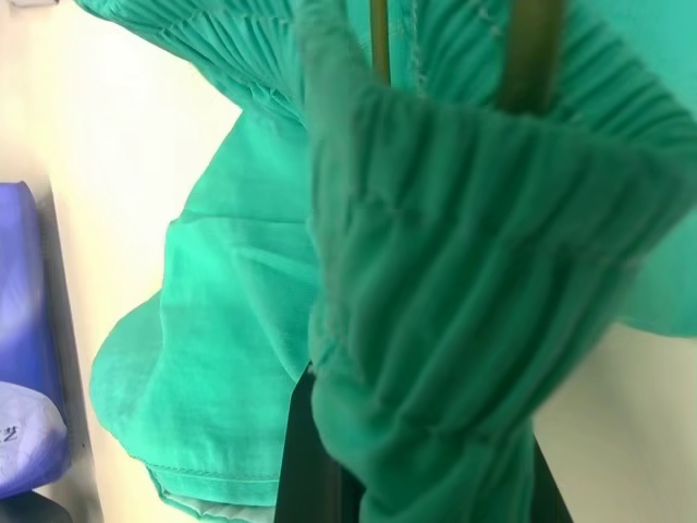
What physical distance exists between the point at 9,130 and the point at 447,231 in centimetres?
52.1

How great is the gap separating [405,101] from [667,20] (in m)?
0.093

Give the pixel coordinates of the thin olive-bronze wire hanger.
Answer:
(381,38)

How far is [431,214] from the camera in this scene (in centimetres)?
6.7

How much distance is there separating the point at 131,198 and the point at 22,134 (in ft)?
0.696

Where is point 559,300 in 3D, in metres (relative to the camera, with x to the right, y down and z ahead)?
(0.034, 0.006, 0.069)

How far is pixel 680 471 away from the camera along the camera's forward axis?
0.412ft

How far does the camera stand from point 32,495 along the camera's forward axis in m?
0.313

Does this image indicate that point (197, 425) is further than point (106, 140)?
No

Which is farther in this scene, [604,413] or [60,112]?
[60,112]

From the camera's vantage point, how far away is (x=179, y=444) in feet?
0.378

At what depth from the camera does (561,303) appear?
0.228 feet

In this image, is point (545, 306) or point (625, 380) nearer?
point (545, 306)

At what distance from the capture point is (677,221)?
7.6cm

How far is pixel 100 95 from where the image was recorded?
0.311 metres

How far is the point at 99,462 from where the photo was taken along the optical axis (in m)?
0.336

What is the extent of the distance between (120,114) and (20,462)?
25.9 centimetres

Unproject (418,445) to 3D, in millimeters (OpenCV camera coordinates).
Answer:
(10, 27, 63)
